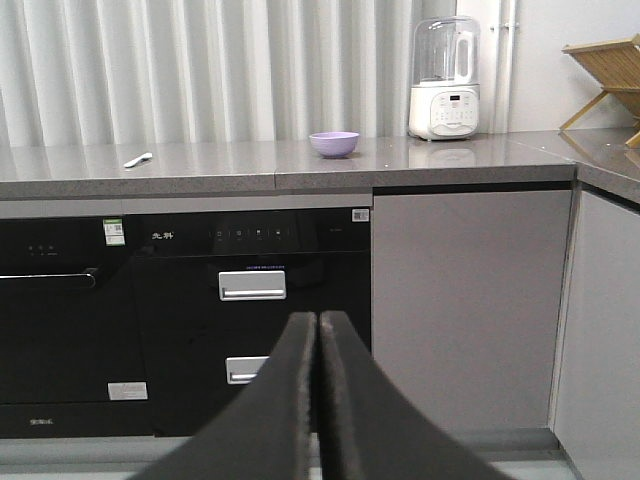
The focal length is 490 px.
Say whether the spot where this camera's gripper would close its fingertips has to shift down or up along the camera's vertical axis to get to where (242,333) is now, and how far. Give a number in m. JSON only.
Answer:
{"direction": "down", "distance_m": 0.246}

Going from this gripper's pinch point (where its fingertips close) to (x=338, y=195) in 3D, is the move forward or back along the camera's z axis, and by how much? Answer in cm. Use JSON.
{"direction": "forward", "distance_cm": 104.2}

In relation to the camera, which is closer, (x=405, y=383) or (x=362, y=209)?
(x=362, y=209)

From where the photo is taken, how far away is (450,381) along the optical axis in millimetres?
1312

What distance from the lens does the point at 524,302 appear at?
1.24 metres

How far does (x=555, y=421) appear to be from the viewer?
131.3 centimetres

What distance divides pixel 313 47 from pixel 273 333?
977 mm

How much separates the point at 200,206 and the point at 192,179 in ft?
0.23

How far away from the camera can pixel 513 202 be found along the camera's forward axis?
1163mm

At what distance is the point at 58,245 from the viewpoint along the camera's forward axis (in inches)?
47.43

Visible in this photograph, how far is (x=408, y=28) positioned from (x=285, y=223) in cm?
86.7

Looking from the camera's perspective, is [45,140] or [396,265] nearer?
[396,265]

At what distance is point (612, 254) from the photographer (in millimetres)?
1014

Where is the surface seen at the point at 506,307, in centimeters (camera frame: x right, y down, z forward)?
(46.5, 20.4, 124.5)

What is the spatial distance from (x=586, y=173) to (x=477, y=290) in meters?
0.36

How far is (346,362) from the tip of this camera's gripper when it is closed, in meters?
0.03

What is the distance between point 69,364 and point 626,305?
4.249 ft

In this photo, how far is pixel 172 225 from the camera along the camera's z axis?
3.903 ft

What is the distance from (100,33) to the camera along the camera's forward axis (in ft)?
5.55

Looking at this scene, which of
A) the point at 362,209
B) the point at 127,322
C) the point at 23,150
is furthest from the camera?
the point at 23,150

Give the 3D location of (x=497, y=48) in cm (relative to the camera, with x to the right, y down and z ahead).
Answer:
(58.2, -58.0, 163.9)

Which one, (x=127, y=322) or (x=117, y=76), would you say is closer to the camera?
(x=127, y=322)

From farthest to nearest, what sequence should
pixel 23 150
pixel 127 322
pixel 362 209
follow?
pixel 23 150, pixel 127 322, pixel 362 209

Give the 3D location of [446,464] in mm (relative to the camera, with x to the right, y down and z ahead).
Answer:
(16, 29, 62)

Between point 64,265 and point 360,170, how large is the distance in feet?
2.46

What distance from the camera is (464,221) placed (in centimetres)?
117.8

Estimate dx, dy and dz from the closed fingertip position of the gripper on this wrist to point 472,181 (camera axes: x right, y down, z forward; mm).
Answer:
(349, -131, 1019)
